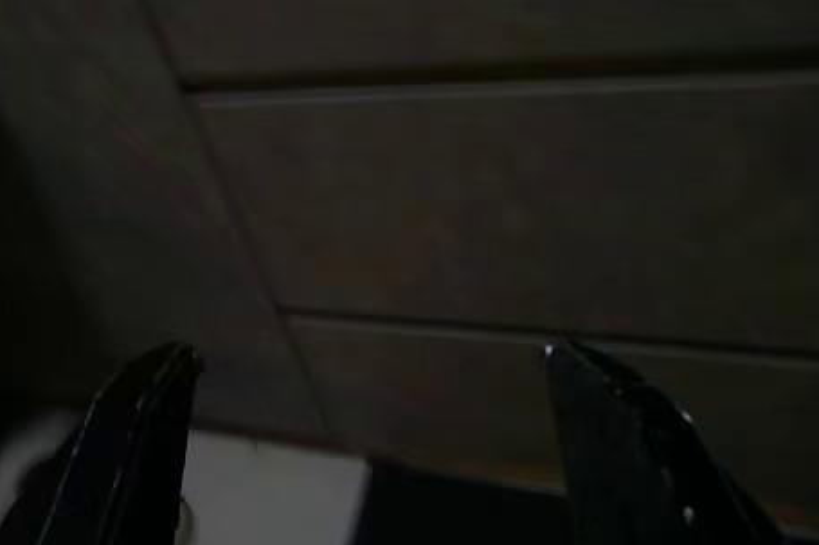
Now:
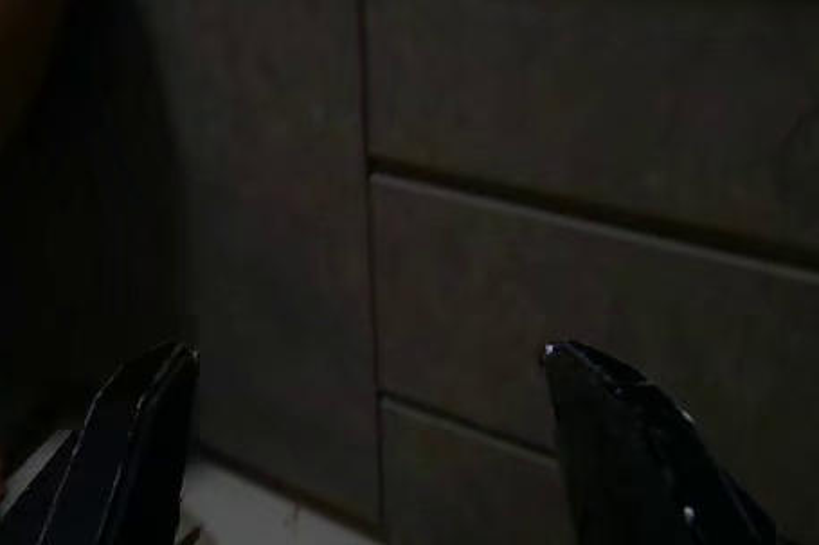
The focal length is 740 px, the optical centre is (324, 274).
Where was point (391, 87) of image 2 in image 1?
[176, 2]
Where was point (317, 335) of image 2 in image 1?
[205, 273]
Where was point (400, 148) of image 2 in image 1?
[208, 63]
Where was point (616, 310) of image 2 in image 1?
[458, 165]
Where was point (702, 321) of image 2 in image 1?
[536, 152]
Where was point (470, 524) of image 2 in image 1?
[408, 411]
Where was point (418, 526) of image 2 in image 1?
[364, 427]
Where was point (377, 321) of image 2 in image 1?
[253, 242]
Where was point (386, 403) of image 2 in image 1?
[292, 321]
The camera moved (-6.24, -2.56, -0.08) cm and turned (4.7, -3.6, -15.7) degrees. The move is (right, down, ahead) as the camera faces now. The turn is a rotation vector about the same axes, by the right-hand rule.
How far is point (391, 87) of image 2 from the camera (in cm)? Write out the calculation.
Match in image 1: (176, 2)
Lens distortion: small
Without the rotation = (176, 2) rotated by (-4.7, 3.6, 15.7) degrees = (295, 48)
Shift in x = 295 - 391 = -96 px
Pixels from centre = 295 - 324 = -29 px
Depth = (focal length * move right - pixels from centre * move ahead) / shift = (740 * (-6.24) - (-29) * (-0.08)) / (-96) = (-4617.6 - 2.32) / (-96) = -4619.92 / (-96) = 48.1 cm
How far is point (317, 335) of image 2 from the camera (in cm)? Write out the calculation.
Match in image 1: (205, 273)
Lens distortion: small
Without the rotation = (205, 273) rotated by (-4.7, 3.6, 15.7) degrees = (248, 307)
Shift in x = 248 - 317 = -69 px
Pixels from centre = 248 - 324 = -76 px
Depth = (focal length * move right - pixels from centre * move ahead) / shift = (740 * (-6.24) - (-76) * (-0.08)) / (-69) = (-4617.6 - 6.08) / (-69) = -4623.68 / (-69) = 67.0 cm
